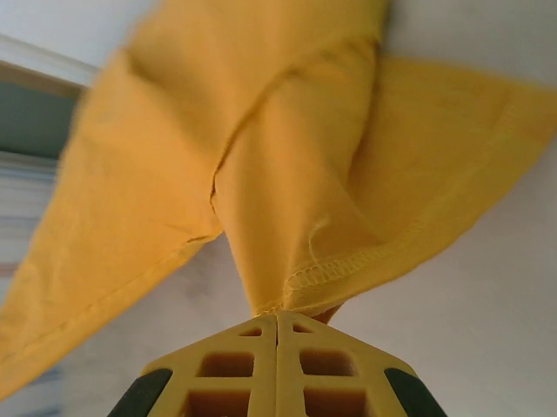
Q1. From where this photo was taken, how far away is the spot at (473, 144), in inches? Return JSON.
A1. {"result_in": 7.3}

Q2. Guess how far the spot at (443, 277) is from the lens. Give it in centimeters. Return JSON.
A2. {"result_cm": 19.2}

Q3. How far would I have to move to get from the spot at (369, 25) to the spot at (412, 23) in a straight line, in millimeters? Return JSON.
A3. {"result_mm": 28}

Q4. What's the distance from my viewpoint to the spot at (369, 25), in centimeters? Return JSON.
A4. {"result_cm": 21.5}

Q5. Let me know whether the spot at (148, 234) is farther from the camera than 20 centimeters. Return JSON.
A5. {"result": true}

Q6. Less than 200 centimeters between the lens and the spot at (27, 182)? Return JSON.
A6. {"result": true}

